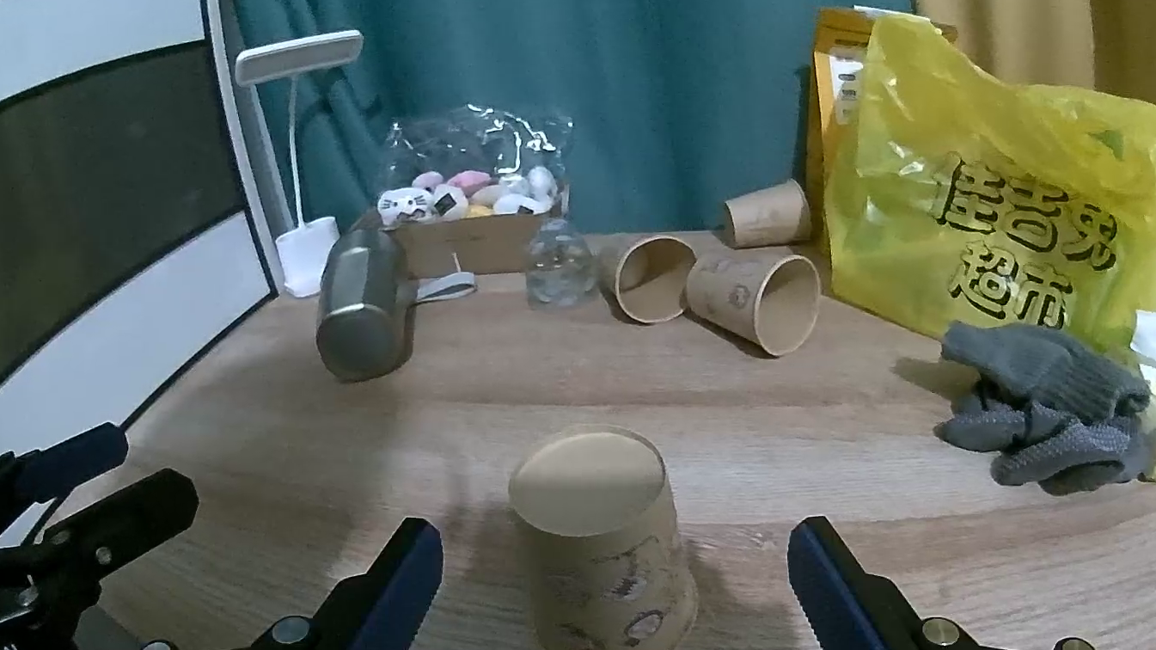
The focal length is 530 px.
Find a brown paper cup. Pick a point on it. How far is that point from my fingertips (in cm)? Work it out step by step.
Where the fingertips would meet: at (620, 529), depth ≈ 12.9 cm
Brown paper cup: at (601, 548), depth ≈ 15.2 cm
Forward = object depth − fingertip depth = 15.2 − 12.9 = 2.3 cm
Right of the fingertips ≈ -0.6 cm
Down from the fingertips ≈ 1.2 cm
Straight-line distance = √(forward² + right² + down²) = √(2.3² + (-0.6)² + 1.2²) = 2.7 cm
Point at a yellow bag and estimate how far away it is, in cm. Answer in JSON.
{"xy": [1000, 203], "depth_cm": 30.7}
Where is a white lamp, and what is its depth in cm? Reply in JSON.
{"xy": [308, 258], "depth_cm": 58.4}
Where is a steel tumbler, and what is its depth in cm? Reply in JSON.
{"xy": [361, 314], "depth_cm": 35.9}
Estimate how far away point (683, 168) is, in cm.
57.8
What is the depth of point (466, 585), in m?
0.230
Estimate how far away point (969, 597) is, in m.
0.183
